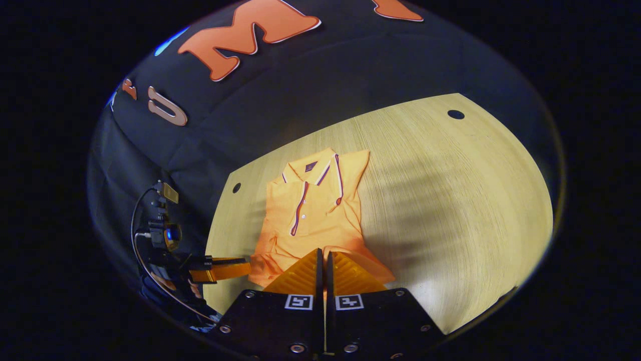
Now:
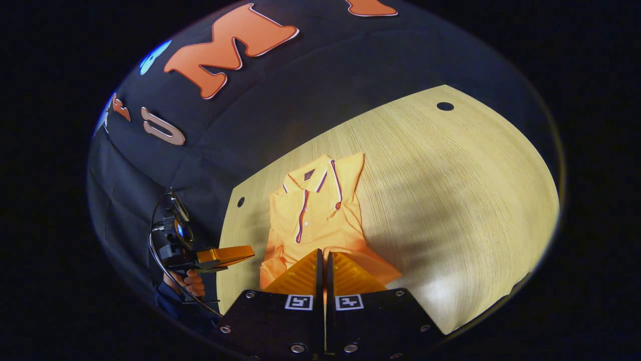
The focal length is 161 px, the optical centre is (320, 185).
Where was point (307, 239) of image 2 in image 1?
[303, 232]
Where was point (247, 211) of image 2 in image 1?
[242, 198]
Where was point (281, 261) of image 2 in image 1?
[273, 253]
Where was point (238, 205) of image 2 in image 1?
[233, 191]
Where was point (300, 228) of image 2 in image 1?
[297, 220]
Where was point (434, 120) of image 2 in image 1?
[444, 126]
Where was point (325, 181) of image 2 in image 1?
[327, 175]
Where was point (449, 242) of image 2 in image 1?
[444, 244]
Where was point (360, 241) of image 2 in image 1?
[358, 240]
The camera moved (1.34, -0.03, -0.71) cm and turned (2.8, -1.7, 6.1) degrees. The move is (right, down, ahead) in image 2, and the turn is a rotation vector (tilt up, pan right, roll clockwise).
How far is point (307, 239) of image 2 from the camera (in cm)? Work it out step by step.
Same point in image 1: (303, 232)
Lens distortion: too large to triangulate
Estimated depth ≈ 31.6 cm
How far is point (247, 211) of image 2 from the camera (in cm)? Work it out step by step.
Same point in image 1: (242, 198)
Lens distortion: too large to triangulate
Estimated depth ≈ 52.8 cm
